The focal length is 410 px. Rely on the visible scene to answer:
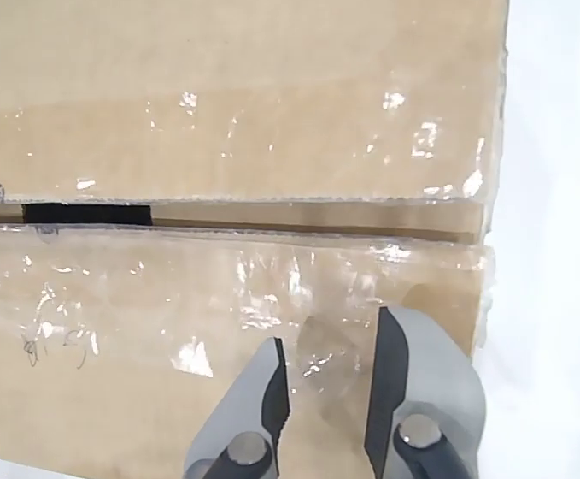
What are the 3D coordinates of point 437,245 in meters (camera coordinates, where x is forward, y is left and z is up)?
(0.127, -0.045, -0.002)

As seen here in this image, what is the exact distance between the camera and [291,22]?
0.406ft

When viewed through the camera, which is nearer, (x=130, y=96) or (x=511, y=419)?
(x=130, y=96)

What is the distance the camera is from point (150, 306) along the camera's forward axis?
0.159 m

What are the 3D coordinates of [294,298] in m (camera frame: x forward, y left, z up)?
(0.142, 0.000, -0.022)

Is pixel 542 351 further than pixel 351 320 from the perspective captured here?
Yes

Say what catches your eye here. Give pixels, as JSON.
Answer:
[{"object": "dark slit", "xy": [87, 213]}]

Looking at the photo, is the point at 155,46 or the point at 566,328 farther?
the point at 566,328

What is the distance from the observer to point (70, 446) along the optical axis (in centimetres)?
18.3

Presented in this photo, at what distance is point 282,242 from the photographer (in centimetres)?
14.1

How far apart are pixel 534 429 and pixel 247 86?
0.964 ft

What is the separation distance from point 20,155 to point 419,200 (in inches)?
5.14

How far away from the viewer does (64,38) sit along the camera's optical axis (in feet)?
0.485

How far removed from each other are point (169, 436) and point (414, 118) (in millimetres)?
151

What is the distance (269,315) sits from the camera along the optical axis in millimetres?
145

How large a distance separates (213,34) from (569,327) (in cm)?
26.8

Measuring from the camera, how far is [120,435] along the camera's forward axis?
0.569 feet

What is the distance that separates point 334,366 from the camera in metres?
0.140
